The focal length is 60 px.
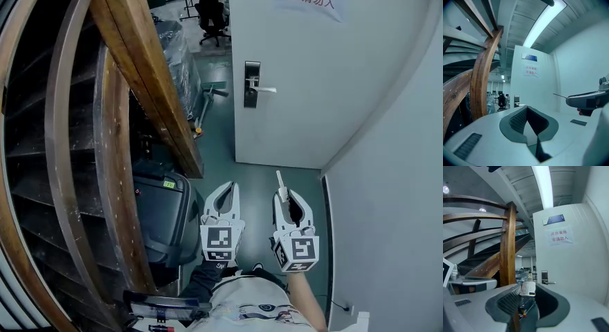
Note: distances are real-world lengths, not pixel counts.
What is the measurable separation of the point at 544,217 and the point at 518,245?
2.465 ft

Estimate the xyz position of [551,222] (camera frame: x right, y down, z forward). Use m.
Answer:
(0.324, -0.343, 0.697)

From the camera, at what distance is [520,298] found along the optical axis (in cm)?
9.0

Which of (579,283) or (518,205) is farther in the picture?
(518,205)

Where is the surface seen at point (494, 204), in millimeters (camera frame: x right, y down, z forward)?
(-399, -559, 608)

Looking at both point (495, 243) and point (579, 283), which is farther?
point (495, 243)

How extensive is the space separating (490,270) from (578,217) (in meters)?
1.22

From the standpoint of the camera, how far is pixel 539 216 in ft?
2.62

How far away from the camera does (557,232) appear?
64.1 centimetres

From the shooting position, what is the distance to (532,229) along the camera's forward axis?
1.89 meters

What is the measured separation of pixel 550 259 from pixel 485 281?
62.7 centimetres

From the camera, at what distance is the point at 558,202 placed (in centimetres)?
106.0

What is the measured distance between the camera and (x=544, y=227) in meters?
0.73

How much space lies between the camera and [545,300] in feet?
0.21

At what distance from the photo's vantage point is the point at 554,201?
42.19 inches

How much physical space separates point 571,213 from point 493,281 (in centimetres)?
98.4

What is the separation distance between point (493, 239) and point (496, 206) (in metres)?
1.64

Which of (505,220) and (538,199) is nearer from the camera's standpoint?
(505,220)

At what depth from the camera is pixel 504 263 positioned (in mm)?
685

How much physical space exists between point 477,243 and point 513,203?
148.2 centimetres

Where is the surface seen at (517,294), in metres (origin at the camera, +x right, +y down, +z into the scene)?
(-0.015, 0.077, 0.085)

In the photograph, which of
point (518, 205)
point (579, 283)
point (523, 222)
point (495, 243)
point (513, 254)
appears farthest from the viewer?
point (495, 243)

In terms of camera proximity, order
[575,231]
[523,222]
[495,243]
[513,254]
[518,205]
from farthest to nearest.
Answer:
[495,243] → [523,222] → [518,205] → [513,254] → [575,231]
